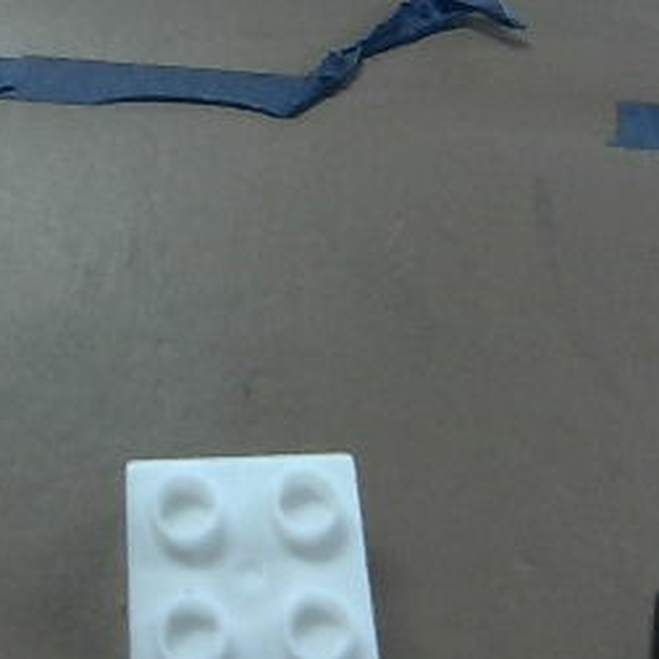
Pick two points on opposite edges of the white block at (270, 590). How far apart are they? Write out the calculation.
Actual span ≈ 3.1 cm
Edge pixels: (129, 595), (368, 587)
Span in pixels = sqrt((368 - 129)^2 + (595 - 587)^2) = 239 px
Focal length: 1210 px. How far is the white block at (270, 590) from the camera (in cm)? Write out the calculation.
Depth = focal length * actual span / span in pixels = 1210 * 3.1 / 239 = 15.7 cm
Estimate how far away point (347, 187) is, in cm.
21.1
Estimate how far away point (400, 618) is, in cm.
17.3
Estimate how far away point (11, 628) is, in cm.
17.2
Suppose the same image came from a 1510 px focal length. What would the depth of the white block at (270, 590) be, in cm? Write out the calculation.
Depth = focal length * actual span / span in pixels = 1510 * 3.1 / 239 = 19.6 cm
